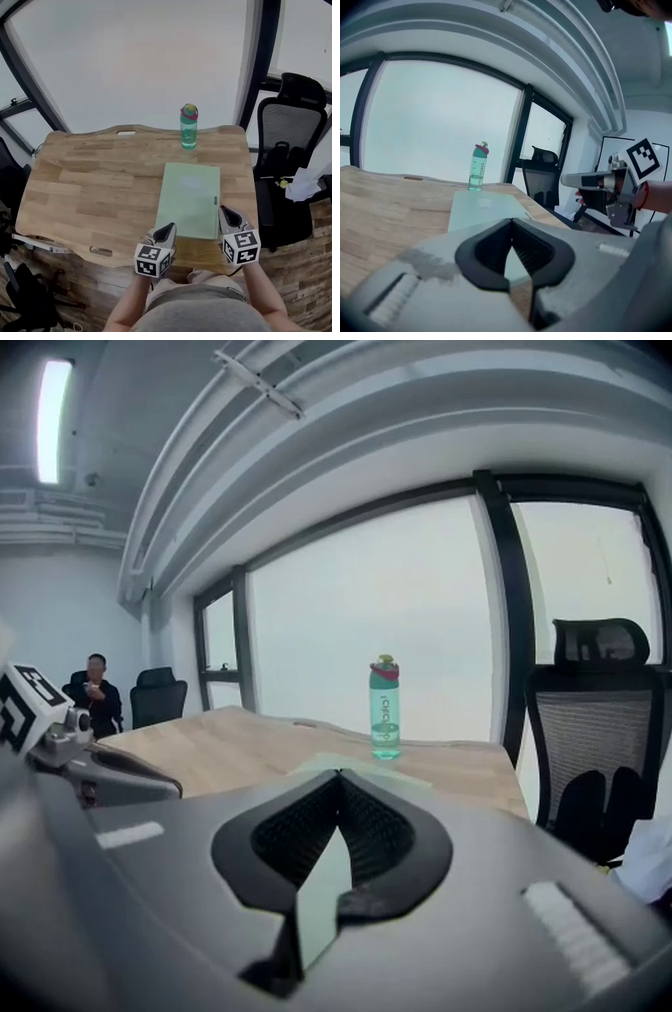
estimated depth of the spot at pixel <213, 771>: 45.1 cm
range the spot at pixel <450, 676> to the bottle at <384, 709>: 48.9 cm
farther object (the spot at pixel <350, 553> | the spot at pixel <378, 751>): the spot at pixel <350, 553>
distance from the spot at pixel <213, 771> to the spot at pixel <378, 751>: 44.1 cm
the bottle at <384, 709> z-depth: 47.0 cm
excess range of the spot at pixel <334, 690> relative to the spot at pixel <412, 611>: 29.1 cm
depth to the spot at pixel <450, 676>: 77.8 cm
